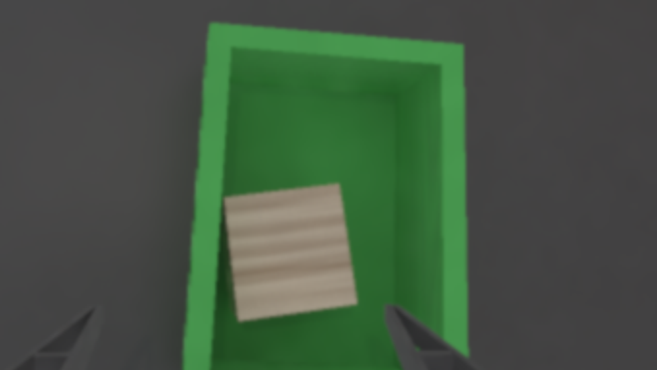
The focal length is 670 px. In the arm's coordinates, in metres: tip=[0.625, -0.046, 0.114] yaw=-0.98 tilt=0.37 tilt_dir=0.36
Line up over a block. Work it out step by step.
Block: at (285, 252)
Spot straight below the gripper: (223, 289)
Offset right in the image ~ 0.018 m
Offset up in the image ~ 0.014 m
Image right, in the arm's axes = (cos(yaw), sin(yaw)) = (cos(-0.98), sin(-0.98)) = (0.557, -0.830)
Image up, in the arm's axes = (-sin(yaw), cos(yaw)) = (0.830, 0.557)
Move = offset right * image right + offset up * image up = 0.018 * (0.557, -0.830) + 0.014 * (0.830, 0.557) = (0.022, -0.007) m
New position = tip + move = (0.625, -0.046) + (0.022, -0.007) = (0.647, -0.053) m
Distance to move = sqrt(0.022**2 + (-0.007)**2) = 0.023 m
Lined up already (within 0.02 m)? 0.023 >= 0.02, so no
